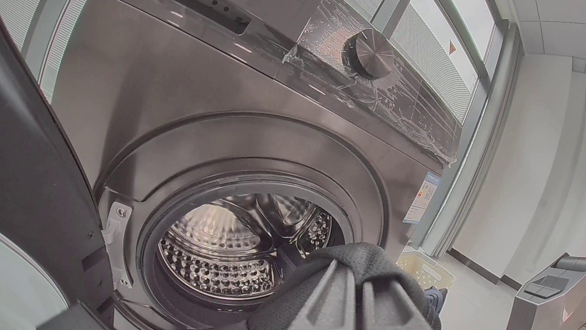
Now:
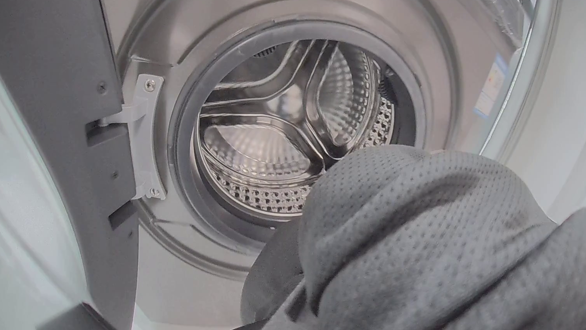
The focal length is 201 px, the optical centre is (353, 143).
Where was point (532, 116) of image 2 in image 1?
[486, 182]
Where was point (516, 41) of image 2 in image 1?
[449, 158]
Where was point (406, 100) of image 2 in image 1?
[336, 222]
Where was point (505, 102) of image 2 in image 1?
[460, 170]
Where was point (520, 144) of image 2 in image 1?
[475, 208]
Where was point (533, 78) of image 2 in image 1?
[487, 147]
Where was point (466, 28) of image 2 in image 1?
[394, 162]
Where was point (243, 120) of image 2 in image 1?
hidden
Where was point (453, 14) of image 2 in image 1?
[380, 154]
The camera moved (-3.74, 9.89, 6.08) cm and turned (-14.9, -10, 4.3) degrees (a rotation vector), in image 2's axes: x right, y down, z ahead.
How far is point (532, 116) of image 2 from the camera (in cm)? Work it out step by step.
Match in image 1: (486, 182)
Lens distortion: too large to triangulate
Depth ≈ 165.2 cm
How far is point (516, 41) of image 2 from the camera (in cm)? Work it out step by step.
Match in image 1: (449, 158)
Lens distortion: too large to triangulate
Depth ≈ 27.6 cm
